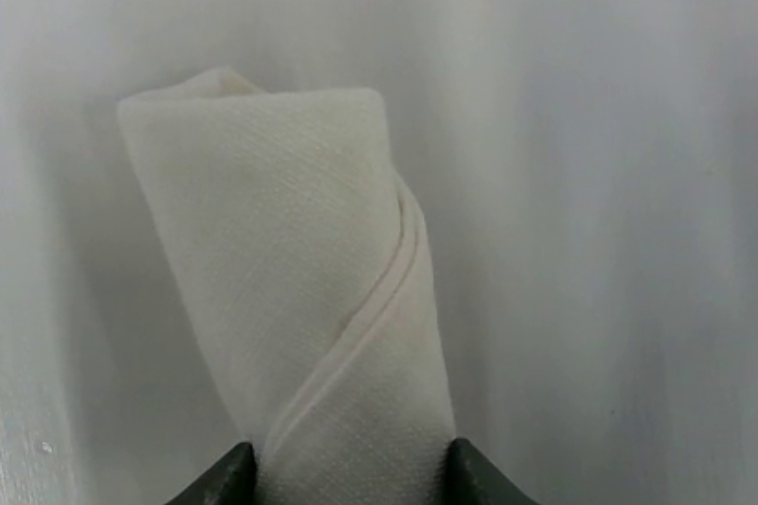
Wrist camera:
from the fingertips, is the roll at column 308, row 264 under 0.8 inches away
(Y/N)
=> N
